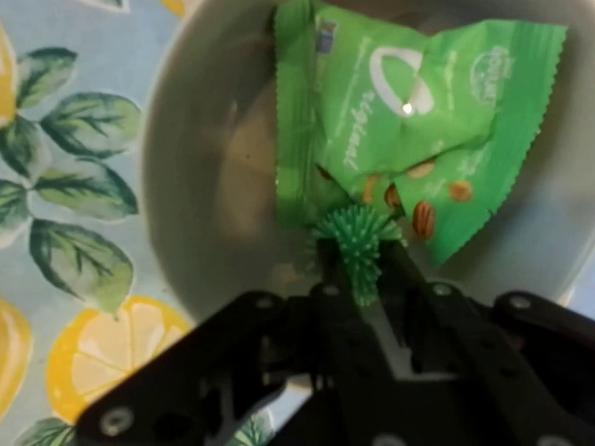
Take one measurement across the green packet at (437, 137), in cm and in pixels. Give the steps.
True size ≈ 8.1 cm
Opposite edges: (277, 120), (529, 147)
Size in the image = sqrt((529 - 277)^2 + (147 - 120)^2) = 253 px
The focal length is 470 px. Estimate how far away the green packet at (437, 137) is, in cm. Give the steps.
Distance = focal length * true size / size in the image = 470 * 8.1 / 253 = 15.0 cm
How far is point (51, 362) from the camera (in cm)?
20.2
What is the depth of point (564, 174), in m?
0.154
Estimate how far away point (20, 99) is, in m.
0.172
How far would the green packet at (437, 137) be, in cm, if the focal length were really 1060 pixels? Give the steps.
Distance = focal length * true size / size in the image = 1060 * 8.1 / 253 = 33.9 cm
